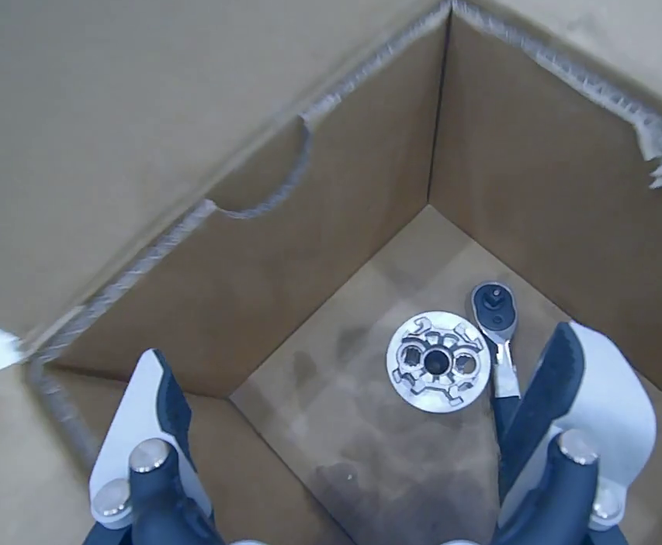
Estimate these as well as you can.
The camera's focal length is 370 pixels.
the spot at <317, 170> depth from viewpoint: 180 mm
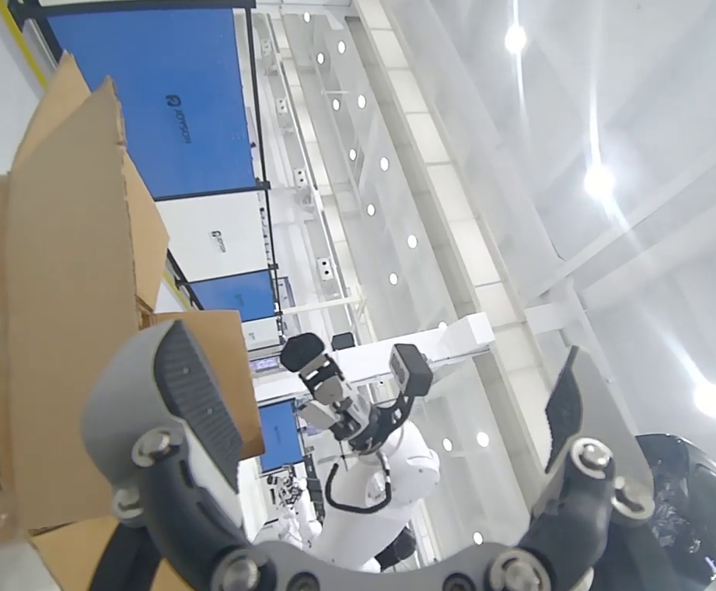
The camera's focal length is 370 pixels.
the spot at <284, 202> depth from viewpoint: 7133 mm
